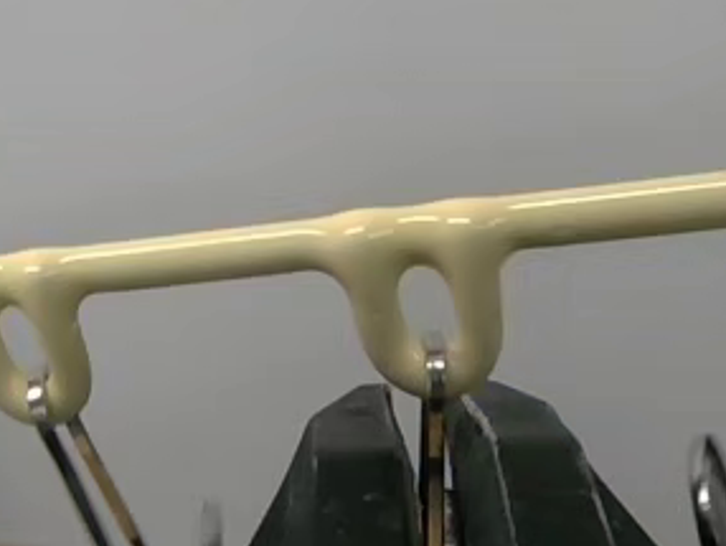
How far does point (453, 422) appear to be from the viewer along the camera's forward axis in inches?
3.86

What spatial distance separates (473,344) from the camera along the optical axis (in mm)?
101

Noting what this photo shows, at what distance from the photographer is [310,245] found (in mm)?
102

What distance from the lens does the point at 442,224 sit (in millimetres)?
99

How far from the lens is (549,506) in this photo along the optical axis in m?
0.074

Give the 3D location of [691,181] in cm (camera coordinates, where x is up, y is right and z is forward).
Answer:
(0.9, 3.3, 10.0)

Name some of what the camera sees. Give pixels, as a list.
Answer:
- clip (437, 463)

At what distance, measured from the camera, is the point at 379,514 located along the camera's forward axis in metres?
0.073

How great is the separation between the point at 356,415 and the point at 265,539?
0.016m

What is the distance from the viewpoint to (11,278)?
0.111 m

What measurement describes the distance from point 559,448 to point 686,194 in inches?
1.25

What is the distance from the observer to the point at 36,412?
4.65 inches

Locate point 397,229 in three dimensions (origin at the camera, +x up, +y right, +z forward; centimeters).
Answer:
(0.4, 0.3, 9.9)

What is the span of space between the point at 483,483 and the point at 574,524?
0.011 metres

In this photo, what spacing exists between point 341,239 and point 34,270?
0.119 feet
